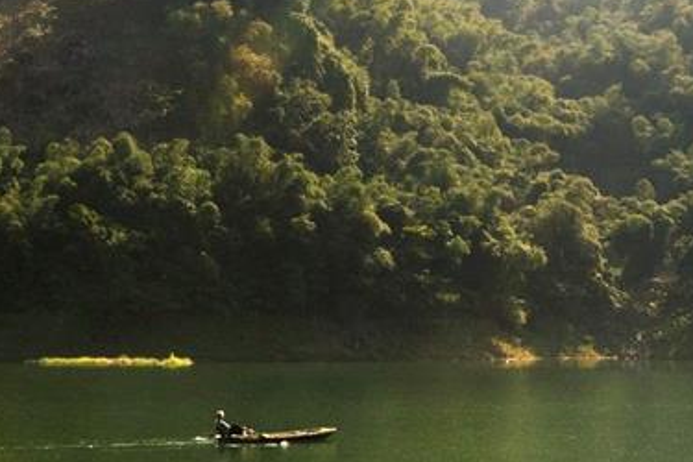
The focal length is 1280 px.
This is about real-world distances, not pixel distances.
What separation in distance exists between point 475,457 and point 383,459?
10.4 ft

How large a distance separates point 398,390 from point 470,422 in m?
13.7

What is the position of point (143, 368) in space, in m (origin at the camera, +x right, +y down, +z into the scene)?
(-12.70, 8.61, 79.51)

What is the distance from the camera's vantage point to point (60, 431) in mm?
47822

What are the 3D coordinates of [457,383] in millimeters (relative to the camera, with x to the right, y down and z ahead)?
(6254, 8609, 71894)

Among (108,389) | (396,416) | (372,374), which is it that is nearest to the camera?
(396,416)

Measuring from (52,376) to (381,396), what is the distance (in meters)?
20.2

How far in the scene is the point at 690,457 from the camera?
44.6 m

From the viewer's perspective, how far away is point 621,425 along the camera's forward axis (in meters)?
52.4

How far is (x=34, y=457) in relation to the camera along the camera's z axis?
1655 inches

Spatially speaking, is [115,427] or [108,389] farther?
[108,389]

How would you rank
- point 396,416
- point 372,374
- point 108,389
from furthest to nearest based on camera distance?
point 372,374 → point 108,389 → point 396,416

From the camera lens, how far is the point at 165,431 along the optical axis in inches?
1921

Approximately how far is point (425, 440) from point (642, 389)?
84.6ft

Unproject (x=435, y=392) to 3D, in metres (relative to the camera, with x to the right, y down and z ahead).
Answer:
(4.57, 8.33, 65.57)

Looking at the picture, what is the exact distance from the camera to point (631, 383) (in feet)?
239

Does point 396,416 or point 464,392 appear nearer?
point 396,416

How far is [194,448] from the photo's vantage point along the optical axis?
148 feet

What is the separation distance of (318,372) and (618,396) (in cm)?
2047

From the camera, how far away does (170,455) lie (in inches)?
1708

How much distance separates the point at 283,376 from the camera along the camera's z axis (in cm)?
7464

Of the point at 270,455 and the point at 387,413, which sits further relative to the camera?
the point at 387,413

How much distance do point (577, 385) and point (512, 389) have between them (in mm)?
4890
